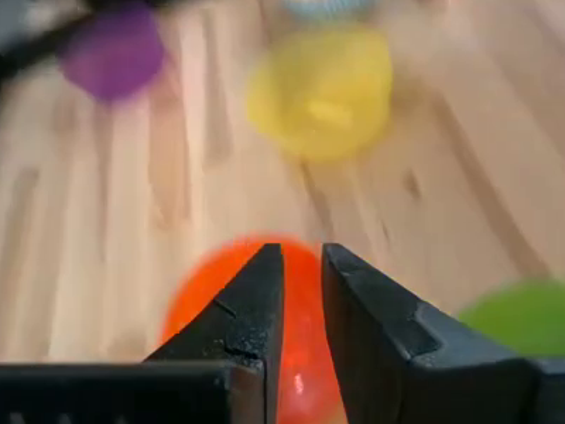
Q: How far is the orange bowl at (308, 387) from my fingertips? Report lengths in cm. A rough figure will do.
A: approximately 19 centimeters
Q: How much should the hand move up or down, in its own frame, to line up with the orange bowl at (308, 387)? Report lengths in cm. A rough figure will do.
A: down: 15 centimeters
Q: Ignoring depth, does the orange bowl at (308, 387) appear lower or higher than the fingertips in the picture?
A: lower
